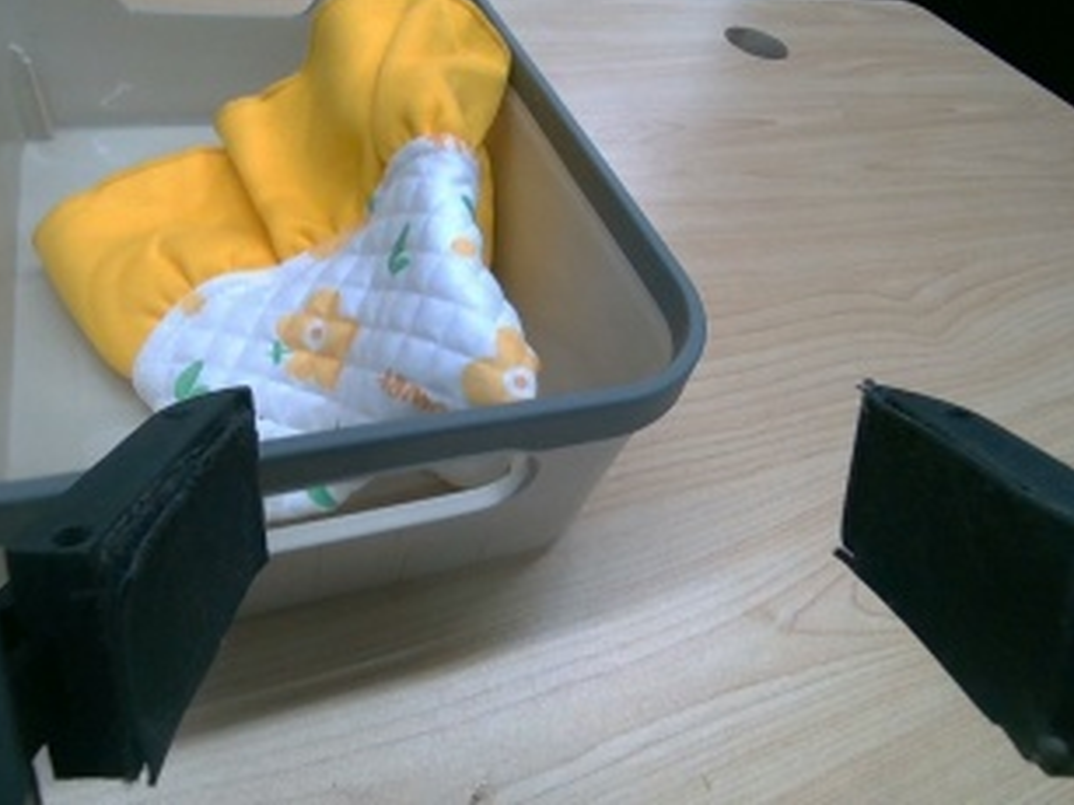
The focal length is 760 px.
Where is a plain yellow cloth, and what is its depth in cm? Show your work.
Location: (215, 211)
Endpoints: (40, 256), (505, 82)
Size in the image = √((505 − 40)² + (256 − 82)²) = 496 px
Physical size ≈ 17.0 cm
Distance from the camera = focal length × physical size / size in the image = 760 × 17.0 / 496 = 26.0 cm
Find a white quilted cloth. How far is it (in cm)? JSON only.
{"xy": [365, 334], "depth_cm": 21.8}
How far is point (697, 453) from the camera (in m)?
0.28
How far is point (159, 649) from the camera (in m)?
0.07
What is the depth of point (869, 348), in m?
0.34
